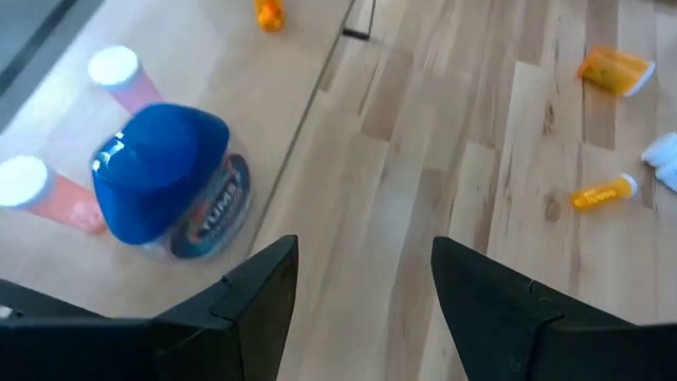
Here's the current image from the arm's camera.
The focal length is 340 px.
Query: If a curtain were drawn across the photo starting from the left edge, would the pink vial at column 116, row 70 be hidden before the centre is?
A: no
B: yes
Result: B: yes
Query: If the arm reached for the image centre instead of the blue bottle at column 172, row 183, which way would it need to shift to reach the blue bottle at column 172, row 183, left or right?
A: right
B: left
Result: B: left
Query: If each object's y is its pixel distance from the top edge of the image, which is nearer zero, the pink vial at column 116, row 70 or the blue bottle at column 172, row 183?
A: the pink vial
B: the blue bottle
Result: A: the pink vial
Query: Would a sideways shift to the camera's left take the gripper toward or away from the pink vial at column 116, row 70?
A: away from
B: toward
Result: B: toward
